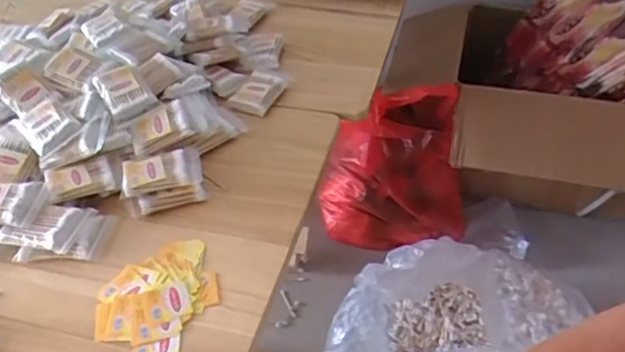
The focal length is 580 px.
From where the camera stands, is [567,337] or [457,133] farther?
[457,133]

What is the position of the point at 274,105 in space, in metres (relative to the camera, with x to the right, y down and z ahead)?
(-0.052, -0.097, 0.796)

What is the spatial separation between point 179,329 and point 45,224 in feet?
0.629

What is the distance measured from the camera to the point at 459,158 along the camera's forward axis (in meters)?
1.111

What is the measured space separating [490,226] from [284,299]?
1.594ft

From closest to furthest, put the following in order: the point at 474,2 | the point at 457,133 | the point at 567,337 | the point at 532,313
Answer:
the point at 567,337, the point at 532,313, the point at 457,133, the point at 474,2

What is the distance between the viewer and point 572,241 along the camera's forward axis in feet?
3.980

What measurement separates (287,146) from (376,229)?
55.1cm

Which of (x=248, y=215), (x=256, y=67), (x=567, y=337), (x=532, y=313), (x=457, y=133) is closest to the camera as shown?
(x=567, y=337)

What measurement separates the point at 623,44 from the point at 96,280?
971mm

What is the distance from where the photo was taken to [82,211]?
63.7 centimetres

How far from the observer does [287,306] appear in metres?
1.174

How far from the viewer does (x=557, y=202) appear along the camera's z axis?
1.213 m

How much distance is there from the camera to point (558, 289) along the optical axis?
98.2 cm

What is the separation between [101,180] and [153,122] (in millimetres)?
97

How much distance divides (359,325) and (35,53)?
2.246 ft

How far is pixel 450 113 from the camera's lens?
1.166 m

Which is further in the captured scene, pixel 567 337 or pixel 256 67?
pixel 256 67

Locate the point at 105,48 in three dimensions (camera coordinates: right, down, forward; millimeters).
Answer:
(-285, -176, 801)

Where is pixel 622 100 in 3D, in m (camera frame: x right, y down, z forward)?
(0.572, -0.140, 1.074)

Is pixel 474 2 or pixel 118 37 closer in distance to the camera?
pixel 118 37

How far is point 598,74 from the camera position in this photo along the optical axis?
1.078 meters

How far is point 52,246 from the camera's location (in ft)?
1.981
